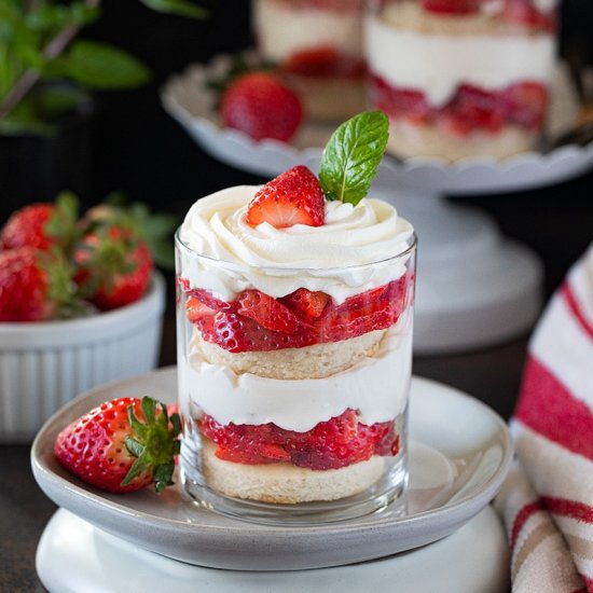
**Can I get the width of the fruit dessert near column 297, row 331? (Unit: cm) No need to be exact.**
8 centimetres.

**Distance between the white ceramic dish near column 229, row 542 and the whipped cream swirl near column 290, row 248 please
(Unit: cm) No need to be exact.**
10 centimetres.

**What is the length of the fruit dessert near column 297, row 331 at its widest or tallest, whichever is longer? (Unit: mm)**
124 millimetres.

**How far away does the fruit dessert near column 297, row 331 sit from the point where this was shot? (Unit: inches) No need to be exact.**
25 inches.

